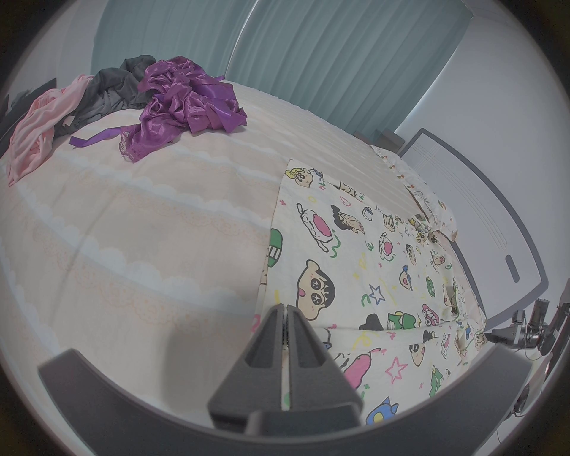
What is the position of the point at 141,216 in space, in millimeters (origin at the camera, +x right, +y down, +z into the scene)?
(-115, -9, 96)

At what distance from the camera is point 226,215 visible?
13.1 centimetres

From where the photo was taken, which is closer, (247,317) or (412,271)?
(247,317)

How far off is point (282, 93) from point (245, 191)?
1.339m

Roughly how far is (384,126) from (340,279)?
183.8cm

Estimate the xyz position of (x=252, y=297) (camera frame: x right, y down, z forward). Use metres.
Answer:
(-0.021, 0.047, 0.099)

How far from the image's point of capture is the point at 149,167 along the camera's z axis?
0.412ft

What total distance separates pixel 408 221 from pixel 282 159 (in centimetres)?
38.5

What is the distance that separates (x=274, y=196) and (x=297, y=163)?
0.321 ft

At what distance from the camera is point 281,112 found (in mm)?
505

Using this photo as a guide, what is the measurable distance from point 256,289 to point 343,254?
3.96 inches

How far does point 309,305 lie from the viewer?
0.108m

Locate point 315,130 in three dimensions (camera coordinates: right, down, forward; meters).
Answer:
(0.122, -0.375, 0.521)

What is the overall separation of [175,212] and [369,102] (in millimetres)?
1716

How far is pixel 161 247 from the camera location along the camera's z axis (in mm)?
92

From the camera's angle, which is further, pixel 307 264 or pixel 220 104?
pixel 220 104

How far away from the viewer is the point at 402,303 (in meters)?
0.154

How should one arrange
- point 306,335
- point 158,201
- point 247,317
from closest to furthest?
1. point 306,335
2. point 247,317
3. point 158,201

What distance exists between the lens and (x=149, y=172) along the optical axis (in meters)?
0.123

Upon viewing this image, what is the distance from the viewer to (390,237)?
23.9 cm

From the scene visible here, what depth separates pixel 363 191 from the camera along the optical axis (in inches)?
12.29

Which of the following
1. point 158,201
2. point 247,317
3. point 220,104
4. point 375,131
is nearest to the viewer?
point 247,317

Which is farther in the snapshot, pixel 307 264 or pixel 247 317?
pixel 307 264
